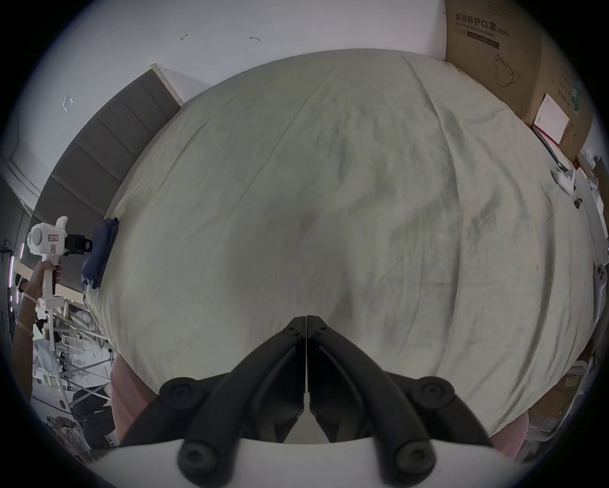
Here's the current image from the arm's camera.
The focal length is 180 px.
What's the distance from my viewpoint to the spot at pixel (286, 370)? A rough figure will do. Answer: roughly 6 cm
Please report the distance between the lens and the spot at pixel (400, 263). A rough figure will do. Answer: roughly 13 cm
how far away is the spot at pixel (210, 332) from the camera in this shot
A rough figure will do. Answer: roughly 15 cm
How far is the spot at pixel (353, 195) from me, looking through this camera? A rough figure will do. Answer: roughly 16 cm
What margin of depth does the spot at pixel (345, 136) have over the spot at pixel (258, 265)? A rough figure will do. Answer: roughly 4 cm
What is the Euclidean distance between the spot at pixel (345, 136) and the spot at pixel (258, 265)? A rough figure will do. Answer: roughly 18 cm
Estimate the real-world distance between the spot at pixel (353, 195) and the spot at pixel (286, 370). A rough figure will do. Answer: roughly 15 cm
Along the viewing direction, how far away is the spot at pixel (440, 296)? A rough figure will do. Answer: roughly 11 cm
